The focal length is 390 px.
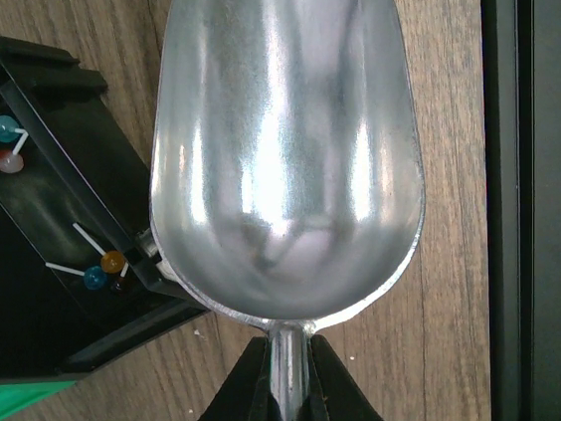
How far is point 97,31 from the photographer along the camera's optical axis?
0.224 metres

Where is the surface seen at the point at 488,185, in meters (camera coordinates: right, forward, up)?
(0.124, 0.230, 0.015)

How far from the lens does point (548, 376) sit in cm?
25.4

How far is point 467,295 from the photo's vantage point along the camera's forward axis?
245mm

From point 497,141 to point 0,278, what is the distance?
30.4cm

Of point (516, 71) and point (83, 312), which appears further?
point (83, 312)

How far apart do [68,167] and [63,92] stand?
4.8cm

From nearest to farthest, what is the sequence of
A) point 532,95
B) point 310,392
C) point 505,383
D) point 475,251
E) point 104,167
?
point 310,392 → point 104,167 → point 532,95 → point 475,251 → point 505,383

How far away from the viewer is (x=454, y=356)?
0.258 m

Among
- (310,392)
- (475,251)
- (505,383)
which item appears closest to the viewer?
(310,392)

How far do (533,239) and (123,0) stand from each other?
0.275m

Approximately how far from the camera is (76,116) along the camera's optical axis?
0.191 metres

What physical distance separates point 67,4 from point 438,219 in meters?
0.249

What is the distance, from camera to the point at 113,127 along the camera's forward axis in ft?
0.737

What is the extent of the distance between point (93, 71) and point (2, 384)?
17.7 centimetres

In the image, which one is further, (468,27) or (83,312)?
(83,312)

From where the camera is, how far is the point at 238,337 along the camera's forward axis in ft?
0.883

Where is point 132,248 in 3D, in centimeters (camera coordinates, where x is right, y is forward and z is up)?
(-6.5, 17.2, -1.7)

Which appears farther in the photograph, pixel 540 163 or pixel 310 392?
pixel 540 163

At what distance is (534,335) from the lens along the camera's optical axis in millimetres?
247

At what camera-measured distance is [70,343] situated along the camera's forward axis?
24.3 centimetres

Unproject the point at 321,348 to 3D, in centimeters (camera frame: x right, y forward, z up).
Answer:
(0.9, 8.1, -2.9)

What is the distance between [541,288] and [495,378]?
0.072 metres
